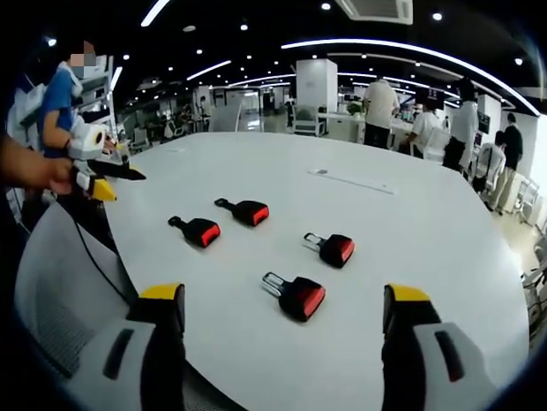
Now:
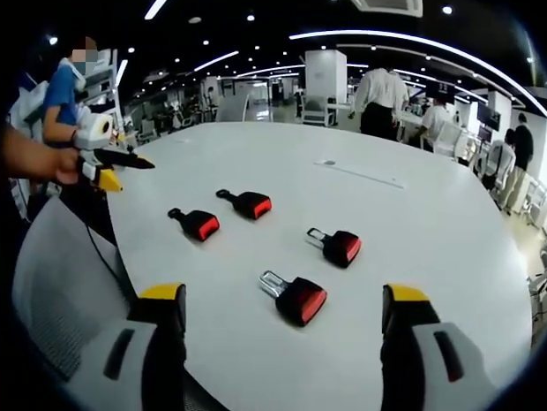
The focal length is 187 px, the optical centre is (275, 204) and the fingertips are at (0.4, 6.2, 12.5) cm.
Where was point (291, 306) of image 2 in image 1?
[292, 304]
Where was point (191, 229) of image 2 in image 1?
[192, 236]
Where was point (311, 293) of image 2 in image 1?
[311, 291]
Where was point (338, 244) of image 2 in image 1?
[333, 246]
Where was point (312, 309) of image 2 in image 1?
[313, 305]
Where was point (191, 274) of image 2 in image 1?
[193, 277]
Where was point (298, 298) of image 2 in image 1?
[299, 295]
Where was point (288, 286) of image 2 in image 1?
[290, 286]
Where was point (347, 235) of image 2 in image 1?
[341, 238]
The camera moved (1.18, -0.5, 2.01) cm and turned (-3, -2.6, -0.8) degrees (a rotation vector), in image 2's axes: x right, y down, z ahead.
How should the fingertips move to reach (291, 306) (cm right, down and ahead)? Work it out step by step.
In image 1: (292, 304)
Lens distortion: noticeable, but triangulation still works here
With the camera's turn undone = (292, 304) rotated by (3, 2.6, 0.8) degrees = (299, 292)
Parallax in y = 292 - 306 = -14 px
Pixels from centre = 292 - 204 = 88 px
Depth = (focal length * move down - pixels from centre * move ahead) / parallax = (187 * (-0.5) - 88 * 2.01) / (-14) = (-93.5 - 176.88) / (-14) = -270.38 / (-14) = 19.3 cm
Right of the camera: about 1.8 cm
Down from the camera: about 11.8 cm
Offset = (right, down, depth) - fingertips = (1.8, 11.8, 19.3) - (0.4, 6.2, 12.5) = (1.4, 5.6, 6.8) cm
Would closing now pinch that exact spot? no
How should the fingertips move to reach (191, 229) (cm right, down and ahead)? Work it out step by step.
In image 1: (192, 236)
Lens distortion: too large to triangulate
Estimated depth: about 30.6 cm
Right of the camera: about -15.1 cm
Down from the camera: about 4.3 cm
Offset = (right, down, depth) - fingertips = (-15.1, 4.3, 30.6) - (0.4, 6.2, 12.5) = (-15.5, -1.9, 18.1) cm
Would closing now pinch that exact spot? no
